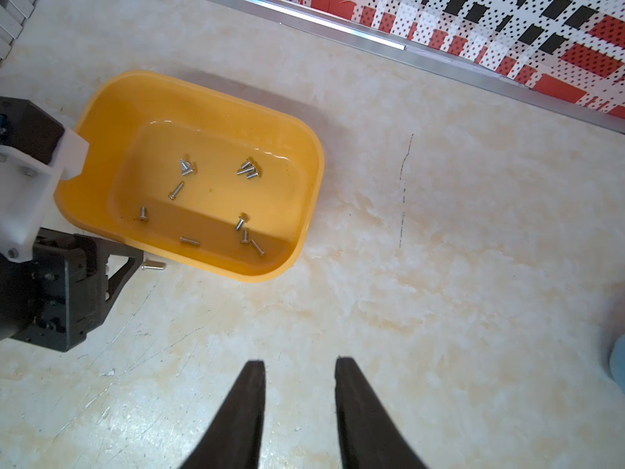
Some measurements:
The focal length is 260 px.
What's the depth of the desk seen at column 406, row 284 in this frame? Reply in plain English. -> Its depth is about 0.32 m.
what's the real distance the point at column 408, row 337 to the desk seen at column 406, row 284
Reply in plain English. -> 0.06 m or so.
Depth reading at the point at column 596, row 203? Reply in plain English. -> Looks like 0.37 m.
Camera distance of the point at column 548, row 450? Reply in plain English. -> Close to 0.30 m.
